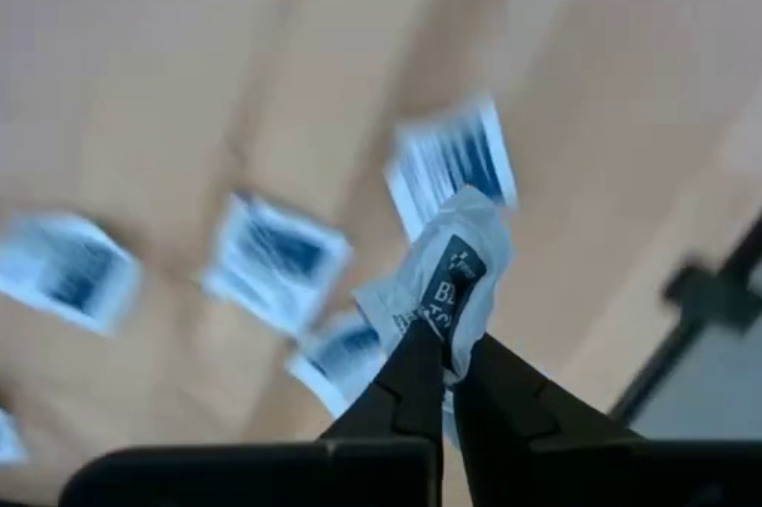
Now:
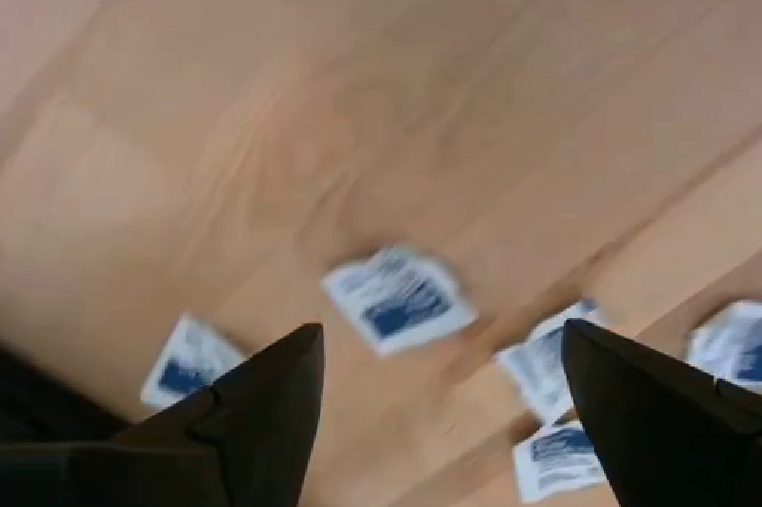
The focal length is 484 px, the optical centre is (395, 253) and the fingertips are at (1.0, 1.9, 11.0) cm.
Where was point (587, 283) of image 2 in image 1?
[235, 170]
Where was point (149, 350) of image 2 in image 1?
out of view
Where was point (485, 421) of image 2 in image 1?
[251, 356]
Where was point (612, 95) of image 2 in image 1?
out of view
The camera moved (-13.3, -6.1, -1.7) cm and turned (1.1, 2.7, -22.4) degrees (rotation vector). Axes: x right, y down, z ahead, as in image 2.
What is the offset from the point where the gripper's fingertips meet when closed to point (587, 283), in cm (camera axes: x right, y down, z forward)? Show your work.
Match in image 1: (235, 170)
Lens distortion: small
Corrected for the turn = (235, 170) rotated by (-1.1, -2.7, 22.4) degrees = (253, 119)
Shift in x = 253 - 587 = -334 px
Pixels from centre = 253 - 395 = -142 px
Depth = (focal length * move right - pixels from centre * move ahead) / shift = (484 * (-13.3) - (-142) * (-1.7)) / (-334) = (-6437.2 - 241.4) / (-334) = -6678.6 / (-334) = 20.0 cm
Right of the camera = (x - centre x) * depth / focal length = (587 - 395) * 20.0 / 484 = 7.9 cm
Down from the camera = (y - centre y) * depth / focal length = (283 - 253) * 20.0 / 484 = 1.2 cm
From the fingertips = (right, down, depth) - fingertips = (7.9, 1.2, 20.0) - (1.0, 1.9, 11.0) = (6.9, -0.7, 9.0) cm
Between the fingers? no
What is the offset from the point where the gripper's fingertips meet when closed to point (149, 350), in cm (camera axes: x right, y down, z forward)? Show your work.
Match in image 1: out of view, so can't triangulate
Depth by eye ~ 21.4 cm
Right of the camera = (x - centre x) * depth / focal length = (149 - 395) * 21.4 / 484 = -10.9 cm
Down from the camera = (y - centre y) * depth / focal length = (350 - 253) * 21.4 / 484 = 4.3 cm
From the fingertips = (right, down, depth) - fingertips = (-10.9, 4.3, 21.4) - (1.0, 1.9, 11.0) = (-11.9, 2.4, 10.4) cm
Between the fingers? no
